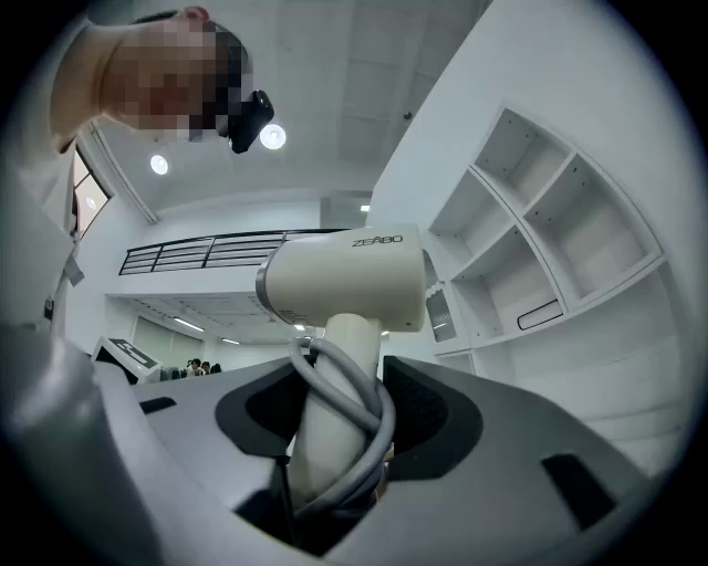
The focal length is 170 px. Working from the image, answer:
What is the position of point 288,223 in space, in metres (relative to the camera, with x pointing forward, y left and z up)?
(3.595, 1.464, 1.245)

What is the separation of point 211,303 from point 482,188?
440.3cm

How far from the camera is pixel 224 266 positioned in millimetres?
2518

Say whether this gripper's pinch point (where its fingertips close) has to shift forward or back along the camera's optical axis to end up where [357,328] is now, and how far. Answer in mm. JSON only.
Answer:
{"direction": "back", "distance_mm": 23}

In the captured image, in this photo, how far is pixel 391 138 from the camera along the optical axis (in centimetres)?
335.0

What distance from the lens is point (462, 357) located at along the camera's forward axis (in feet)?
2.71

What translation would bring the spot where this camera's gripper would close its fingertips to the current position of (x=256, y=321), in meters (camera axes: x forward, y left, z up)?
(3.735, 2.432, -1.042)

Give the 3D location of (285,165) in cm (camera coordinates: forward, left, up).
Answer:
(370.6, 172.2, 294.5)

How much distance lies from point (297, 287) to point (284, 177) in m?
4.68

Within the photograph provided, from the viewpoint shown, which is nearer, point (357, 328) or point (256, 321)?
point (357, 328)

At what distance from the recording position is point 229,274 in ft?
7.95

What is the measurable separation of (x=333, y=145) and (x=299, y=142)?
0.83m

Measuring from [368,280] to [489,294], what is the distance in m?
0.96

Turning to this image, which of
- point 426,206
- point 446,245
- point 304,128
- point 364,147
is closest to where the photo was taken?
point 446,245

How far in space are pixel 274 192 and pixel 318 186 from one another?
1068mm

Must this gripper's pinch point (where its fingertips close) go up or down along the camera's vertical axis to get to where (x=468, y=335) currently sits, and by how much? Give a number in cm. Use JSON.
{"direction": "down", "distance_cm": 19.3}

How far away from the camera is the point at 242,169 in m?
3.49

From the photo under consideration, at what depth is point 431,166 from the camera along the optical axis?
1.09m

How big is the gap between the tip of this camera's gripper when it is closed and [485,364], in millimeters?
788

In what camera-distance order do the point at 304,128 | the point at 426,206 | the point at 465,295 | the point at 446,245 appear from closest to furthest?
the point at 465,295, the point at 446,245, the point at 426,206, the point at 304,128

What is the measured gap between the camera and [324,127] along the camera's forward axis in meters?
3.02

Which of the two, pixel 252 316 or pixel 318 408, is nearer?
pixel 318 408

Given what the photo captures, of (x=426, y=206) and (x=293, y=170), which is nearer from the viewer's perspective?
(x=426, y=206)

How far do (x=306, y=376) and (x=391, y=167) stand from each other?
2332mm

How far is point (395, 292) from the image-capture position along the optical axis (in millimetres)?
78

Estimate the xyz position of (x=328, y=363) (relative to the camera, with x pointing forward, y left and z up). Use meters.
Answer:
(0.080, 0.012, -0.044)

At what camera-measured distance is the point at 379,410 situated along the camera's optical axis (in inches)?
2.83
